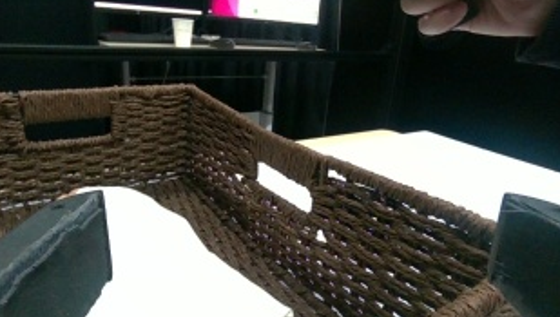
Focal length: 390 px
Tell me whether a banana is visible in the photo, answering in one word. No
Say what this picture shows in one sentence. A brown woven basket with something white inside sits between two dark gripper fingers, with a white cup and a bright screen in the background and part of a hand at the top right.
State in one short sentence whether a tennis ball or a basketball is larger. A basketball is larger than a tennis ball.
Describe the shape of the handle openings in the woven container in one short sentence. The handle openings are roughly rectangular slots.
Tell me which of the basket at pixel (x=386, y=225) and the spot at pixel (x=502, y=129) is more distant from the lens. spot at pixel (x=502, y=129)
